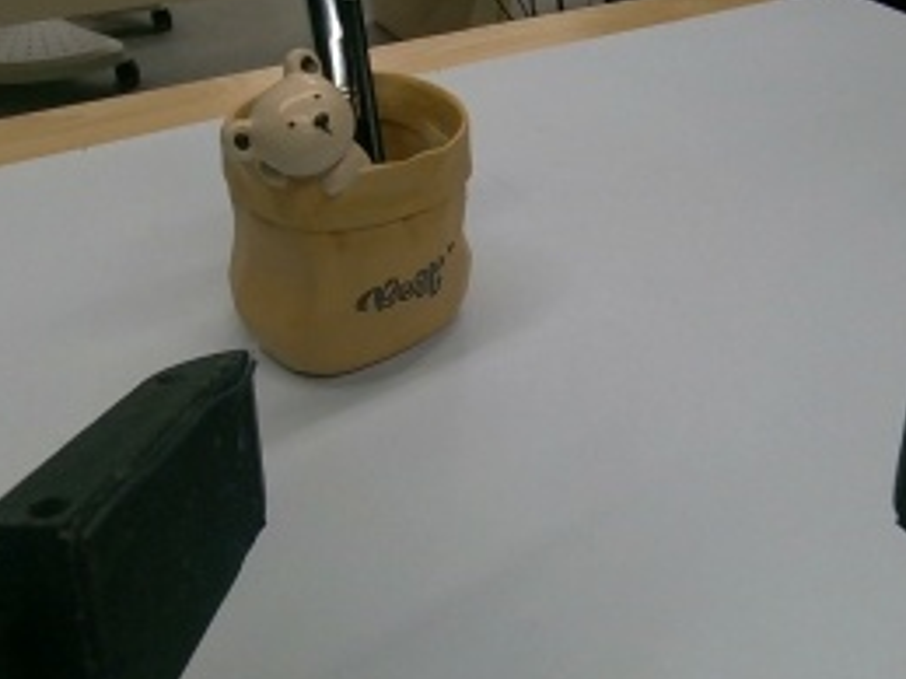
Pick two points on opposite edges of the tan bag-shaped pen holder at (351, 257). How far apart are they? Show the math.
Real span ≈ 7.4 cm
Edges: (232, 213), (463, 213)
Span in pixels = 463 − 232 = 231 px
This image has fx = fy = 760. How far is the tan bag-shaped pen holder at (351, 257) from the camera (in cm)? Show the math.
Depth = focal length × real span ÷ span in pixels = 760 × 7.4 ÷ 231 = 24.3 cm
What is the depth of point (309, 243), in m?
0.229
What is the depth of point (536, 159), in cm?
39.1
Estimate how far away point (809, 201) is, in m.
0.377
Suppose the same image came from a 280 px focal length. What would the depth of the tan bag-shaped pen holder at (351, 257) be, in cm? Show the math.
Depth = focal length × real span ÷ span in pixels = 280 × 7.4 ÷ 231 = 9.0 cm
